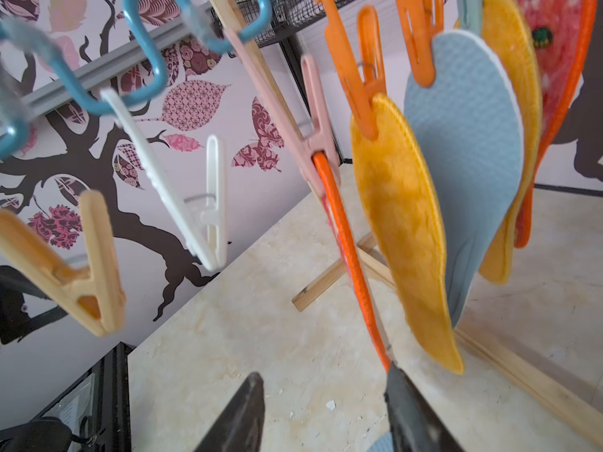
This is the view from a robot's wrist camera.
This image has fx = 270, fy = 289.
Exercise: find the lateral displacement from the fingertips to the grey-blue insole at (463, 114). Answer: 7.4 cm right.
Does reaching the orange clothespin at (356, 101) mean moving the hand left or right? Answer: Right.
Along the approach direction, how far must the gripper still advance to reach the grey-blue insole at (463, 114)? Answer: 9.6 cm.
